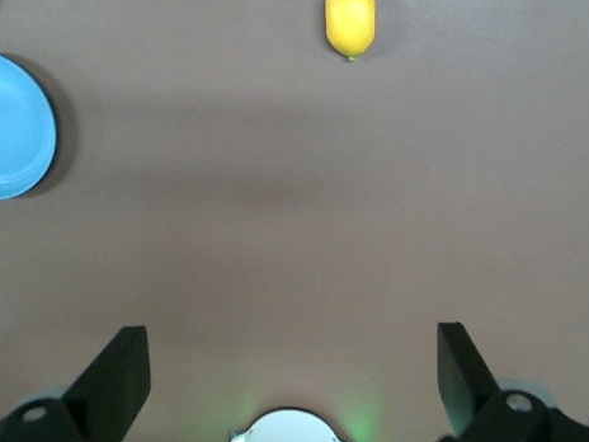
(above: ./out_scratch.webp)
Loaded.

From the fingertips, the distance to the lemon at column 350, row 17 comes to 44.0 cm.
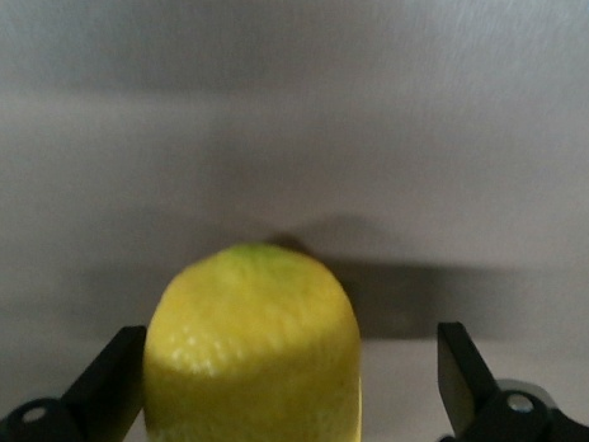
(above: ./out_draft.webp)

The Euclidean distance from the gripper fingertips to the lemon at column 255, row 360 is 4.8 cm.
